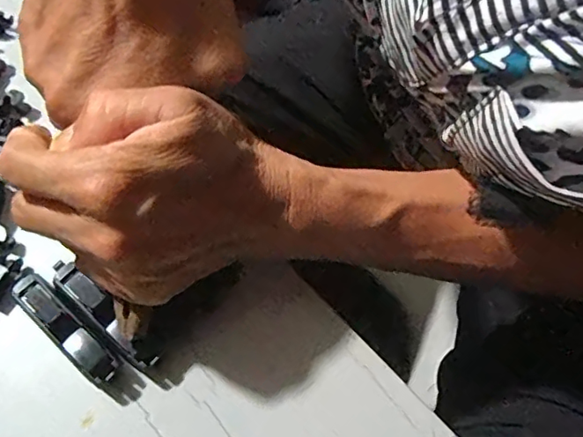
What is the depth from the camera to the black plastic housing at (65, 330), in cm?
25.8
